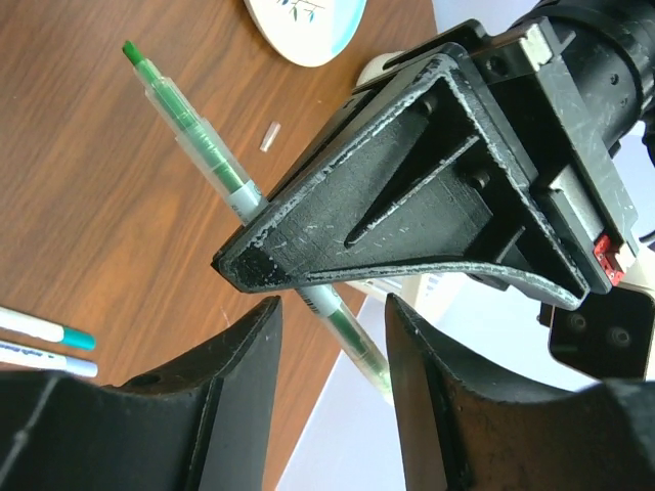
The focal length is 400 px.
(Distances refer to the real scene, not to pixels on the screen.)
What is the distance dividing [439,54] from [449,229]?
5.1 centimetres

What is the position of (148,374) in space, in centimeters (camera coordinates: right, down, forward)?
(-3.5, 2.3, 7.4)

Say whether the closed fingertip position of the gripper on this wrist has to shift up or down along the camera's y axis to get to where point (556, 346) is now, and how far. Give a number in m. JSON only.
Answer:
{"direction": "down", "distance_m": 0.026}

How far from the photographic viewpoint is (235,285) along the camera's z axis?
0.11 meters

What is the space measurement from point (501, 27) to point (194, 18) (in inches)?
21.21

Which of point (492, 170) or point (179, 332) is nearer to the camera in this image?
point (492, 170)

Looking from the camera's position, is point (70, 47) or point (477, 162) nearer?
point (477, 162)

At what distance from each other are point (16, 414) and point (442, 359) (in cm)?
7.4

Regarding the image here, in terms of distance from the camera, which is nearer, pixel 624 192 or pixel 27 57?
pixel 624 192

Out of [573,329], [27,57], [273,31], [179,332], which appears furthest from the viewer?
[179,332]

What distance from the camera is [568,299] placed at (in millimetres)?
138

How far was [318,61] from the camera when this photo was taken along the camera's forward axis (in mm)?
438

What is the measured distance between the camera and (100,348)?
1.122 ft

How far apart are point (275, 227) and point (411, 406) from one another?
56 millimetres

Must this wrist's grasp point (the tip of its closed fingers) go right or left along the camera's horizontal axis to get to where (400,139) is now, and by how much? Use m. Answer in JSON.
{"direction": "right", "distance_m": 0.020}

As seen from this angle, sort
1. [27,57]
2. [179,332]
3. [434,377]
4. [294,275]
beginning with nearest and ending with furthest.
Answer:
[434,377] < [294,275] < [27,57] < [179,332]

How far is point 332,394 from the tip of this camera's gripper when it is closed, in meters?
0.67

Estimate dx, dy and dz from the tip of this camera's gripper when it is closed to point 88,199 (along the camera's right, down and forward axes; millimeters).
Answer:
(-181, -56, 144)

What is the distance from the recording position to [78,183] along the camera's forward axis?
284mm

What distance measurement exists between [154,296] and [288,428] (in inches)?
17.14

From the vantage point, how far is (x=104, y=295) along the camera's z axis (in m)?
0.33

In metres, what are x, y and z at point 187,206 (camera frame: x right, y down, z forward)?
(-0.137, -0.042, 0.371)

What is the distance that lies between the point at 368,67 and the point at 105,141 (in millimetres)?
344

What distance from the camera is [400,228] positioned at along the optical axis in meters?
0.12

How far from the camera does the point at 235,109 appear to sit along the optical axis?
0.38 m

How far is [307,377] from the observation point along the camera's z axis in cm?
70.2

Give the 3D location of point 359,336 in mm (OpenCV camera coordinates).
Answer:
(8, 28, 133)
